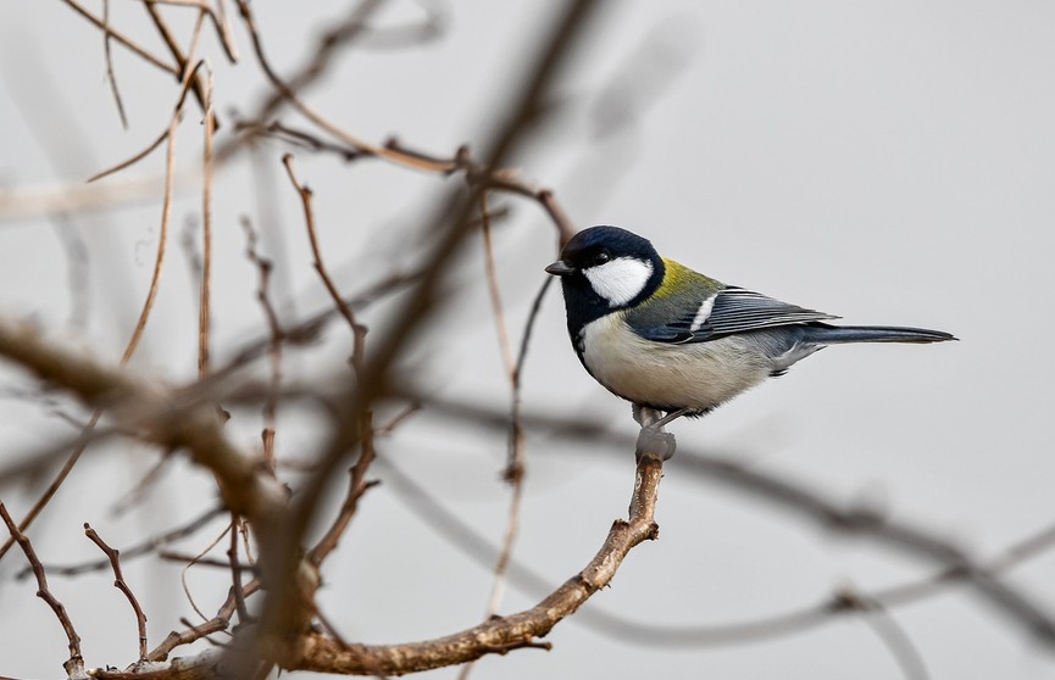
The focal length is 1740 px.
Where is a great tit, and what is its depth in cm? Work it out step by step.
Pixel: (684, 325)
Opposite edges: (564, 296), (951, 336)
Size in the image = sqrt((951 - 564)^2 + (336 - 296)^2) = 389 px
Actual size: about 13.0 cm
Distance = focal length * actual size / size in the image = 1740 * 13.0 / 389 = 58.1 cm
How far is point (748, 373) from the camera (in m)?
0.586
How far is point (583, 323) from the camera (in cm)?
57.8
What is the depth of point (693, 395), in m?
0.567
